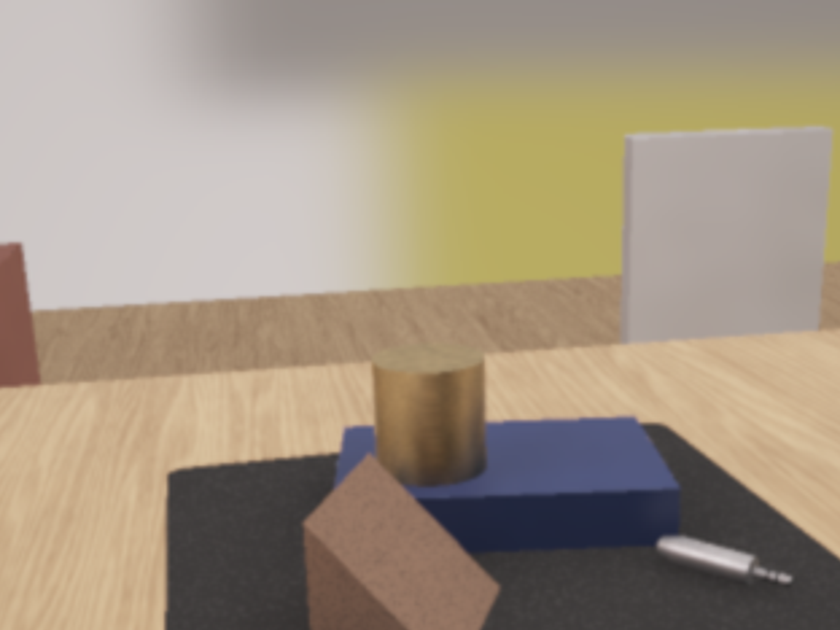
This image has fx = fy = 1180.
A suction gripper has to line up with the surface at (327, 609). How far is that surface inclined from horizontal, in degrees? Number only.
90

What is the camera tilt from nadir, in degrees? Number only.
77

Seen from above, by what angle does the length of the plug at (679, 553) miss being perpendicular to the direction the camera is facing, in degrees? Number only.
41

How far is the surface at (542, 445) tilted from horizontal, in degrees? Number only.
0

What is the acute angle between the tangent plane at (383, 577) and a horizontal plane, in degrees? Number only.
46

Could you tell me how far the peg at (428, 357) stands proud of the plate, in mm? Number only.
44

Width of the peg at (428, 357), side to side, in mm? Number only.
43

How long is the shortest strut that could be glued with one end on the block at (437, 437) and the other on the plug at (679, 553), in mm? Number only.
9

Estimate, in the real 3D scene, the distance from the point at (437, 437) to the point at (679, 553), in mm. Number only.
96

